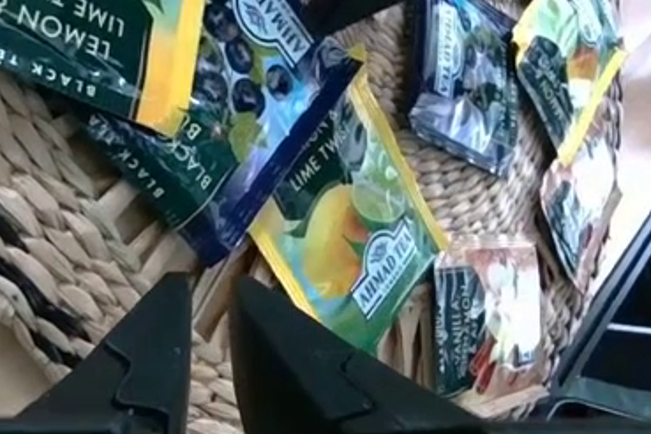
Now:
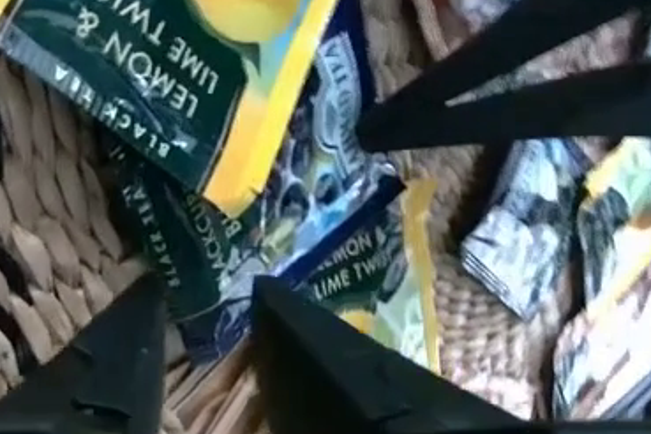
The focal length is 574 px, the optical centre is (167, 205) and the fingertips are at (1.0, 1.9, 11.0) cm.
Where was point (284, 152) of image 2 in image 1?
[218, 55]
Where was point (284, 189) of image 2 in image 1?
[232, 87]
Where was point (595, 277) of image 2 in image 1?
[554, 124]
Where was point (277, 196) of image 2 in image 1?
[227, 94]
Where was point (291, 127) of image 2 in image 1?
[214, 35]
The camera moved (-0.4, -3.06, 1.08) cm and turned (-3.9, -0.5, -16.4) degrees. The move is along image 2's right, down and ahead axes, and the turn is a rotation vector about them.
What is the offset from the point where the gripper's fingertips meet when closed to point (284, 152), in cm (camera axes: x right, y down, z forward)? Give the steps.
Same point in image 1: (218, 55)
Lens distortion: small
Without the rotation = (218, 55) rotated by (3.9, 0.5, 16.4) degrees = (271, 35)
Disparity in y = 35 - 152 = -117 px
Pixels from centre = 35 - 205 = -170 px
Depth = (focal length * move down - pixels from centre * move ahead) / disparity = (574 * (-3.06) - (-170) * 1.08) / (-117) = (-1756.44 - (-183.6)) / (-117) = -1572.84 / (-117) = 13.4 cm
Right of the camera = (x - centre x) * depth / focal length = (284 - 167) * 13.4 / 574 = 2.7 cm
Down from the camera = (y - centre y) * depth / focal length = (152 - 205) * 13.4 / 574 = -1.2 cm
Offset = (right, down, depth) - fingertips = (2.7, -1.2, 13.4) - (1.0, 1.9, 11.0) = (1.7, -3.1, 2.4) cm
Between the fingers? no
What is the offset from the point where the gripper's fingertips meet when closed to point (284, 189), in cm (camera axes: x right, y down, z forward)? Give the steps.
Same point in image 1: (232, 87)
Lens distortion: small
Without the rotation = (232, 87) rotated by (3.9, 0.5, 16.4) degrees = (275, 70)
Disparity in y = 70 - 189 = -119 px
Pixels from centre = 70 - 205 = -135 px
Depth = (focal length * move down - pixels from centre * move ahead) / disparity = (574 * (-3.06) - (-135) * 1.08) / (-119) = (-1756.44 - (-145.8)) / (-119) = -1610.64 / (-119) = 13.5 cm
Right of the camera = (x - centre x) * depth / focal length = (284 - 167) * 13.5 / 574 = 2.8 cm
Down from the camera = (y - centre y) * depth / focal length = (189 - 205) * 13.5 / 574 = -0.4 cm
Offset = (right, down, depth) - fingertips = (2.8, -0.4, 13.5) - (1.0, 1.9, 11.0) = (1.8, -2.3, 2.5) cm
Between the fingers? no
